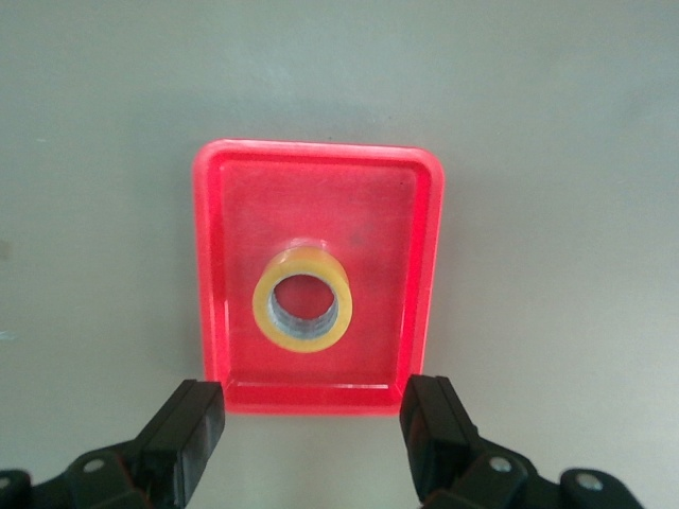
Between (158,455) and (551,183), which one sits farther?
(551,183)

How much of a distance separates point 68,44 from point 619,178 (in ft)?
2.012

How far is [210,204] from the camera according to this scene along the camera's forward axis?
445 millimetres

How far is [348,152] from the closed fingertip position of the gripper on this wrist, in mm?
318

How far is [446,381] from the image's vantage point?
0.490 feet

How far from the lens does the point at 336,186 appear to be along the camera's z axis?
462 mm

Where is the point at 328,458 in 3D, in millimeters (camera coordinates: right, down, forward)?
(-19, 285, 574)

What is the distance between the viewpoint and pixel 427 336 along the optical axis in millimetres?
523

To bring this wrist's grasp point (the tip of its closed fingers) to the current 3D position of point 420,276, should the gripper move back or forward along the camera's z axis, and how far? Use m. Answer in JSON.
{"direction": "forward", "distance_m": 0.310}

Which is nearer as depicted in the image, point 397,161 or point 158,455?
point 158,455

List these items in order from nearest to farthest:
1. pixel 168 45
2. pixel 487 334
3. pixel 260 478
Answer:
pixel 168 45 < pixel 487 334 < pixel 260 478

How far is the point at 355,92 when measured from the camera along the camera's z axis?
0.434m

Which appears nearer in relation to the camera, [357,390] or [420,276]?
[420,276]

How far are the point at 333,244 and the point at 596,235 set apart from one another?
1.041 feet

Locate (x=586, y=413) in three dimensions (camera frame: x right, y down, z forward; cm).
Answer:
(34.0, 21.9, 56.8)

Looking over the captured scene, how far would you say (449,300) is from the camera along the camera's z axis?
0.510 meters

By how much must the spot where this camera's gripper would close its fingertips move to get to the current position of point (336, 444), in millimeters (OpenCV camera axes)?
(3, 202, 403)

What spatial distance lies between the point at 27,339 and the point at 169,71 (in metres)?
0.373

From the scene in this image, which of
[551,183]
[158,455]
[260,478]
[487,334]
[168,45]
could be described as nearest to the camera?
[158,455]

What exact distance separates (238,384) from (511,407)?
37.1 centimetres

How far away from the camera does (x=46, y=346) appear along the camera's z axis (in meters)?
0.508

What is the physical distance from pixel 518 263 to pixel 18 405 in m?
0.664

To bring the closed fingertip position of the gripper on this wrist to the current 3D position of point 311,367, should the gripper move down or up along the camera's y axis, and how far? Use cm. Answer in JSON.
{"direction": "down", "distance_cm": 8.4}

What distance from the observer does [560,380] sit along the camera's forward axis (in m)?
0.550

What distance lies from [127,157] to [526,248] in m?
0.469

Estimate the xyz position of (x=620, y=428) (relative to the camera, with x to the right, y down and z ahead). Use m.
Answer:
(0.395, 0.246, 0.578)

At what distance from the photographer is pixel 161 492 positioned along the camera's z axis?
0.122m
